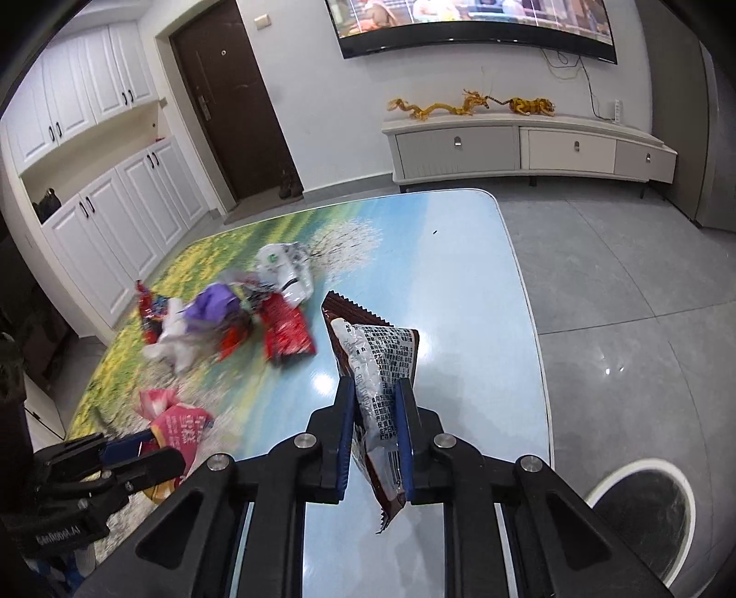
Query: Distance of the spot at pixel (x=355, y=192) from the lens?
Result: 63.8 inches
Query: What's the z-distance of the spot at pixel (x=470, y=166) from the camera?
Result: 45.6 inches
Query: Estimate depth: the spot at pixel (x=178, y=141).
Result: 65.0 inches
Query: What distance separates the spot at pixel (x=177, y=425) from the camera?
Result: 5.3 inches
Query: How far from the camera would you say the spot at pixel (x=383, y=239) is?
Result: 11.6 inches
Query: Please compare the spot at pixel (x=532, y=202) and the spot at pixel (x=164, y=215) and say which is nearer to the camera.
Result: the spot at pixel (x=532, y=202)
